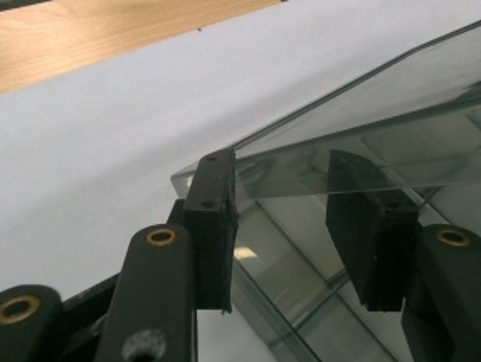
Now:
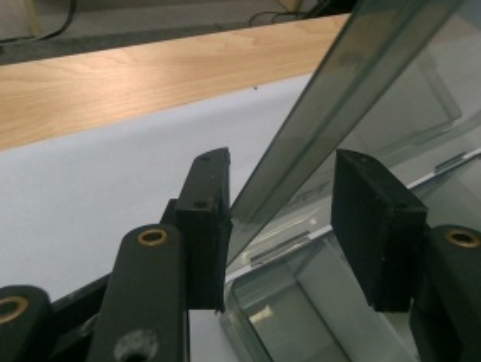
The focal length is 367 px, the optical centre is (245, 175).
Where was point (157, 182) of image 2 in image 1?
[113, 127]
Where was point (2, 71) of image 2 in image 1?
out of view
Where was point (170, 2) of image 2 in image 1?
out of view
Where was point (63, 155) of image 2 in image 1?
[12, 111]
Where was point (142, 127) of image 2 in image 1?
[90, 76]
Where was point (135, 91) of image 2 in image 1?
[77, 44]
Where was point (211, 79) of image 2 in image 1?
[154, 26]
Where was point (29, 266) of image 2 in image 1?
out of view
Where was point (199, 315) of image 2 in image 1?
hidden
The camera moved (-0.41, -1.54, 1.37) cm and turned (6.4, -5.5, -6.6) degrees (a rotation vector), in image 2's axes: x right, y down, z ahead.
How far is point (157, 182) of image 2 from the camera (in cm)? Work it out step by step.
Match in image 1: (113, 127)
Lens distortion: small
Without the rotation = (113, 127) rotated by (-6.4, 5.5, 6.6) degrees = (156, 157)
Shift in y = 157 - 182 = -25 px
Pixels from centre = 157 - 175 = -18 px
Depth = (focal length × move down - pixels from centre × move ahead) / shift = (367 × (-1.54) - (-18) × 1.37) / (-25) = (-565.18 - (-24.66)) / (-25) = -540.52 / (-25) = 21.6 cm
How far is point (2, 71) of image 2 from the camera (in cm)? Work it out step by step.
Match in image 1: out of view, so can't triangulate
Estimated depth ≈ 26.5 cm
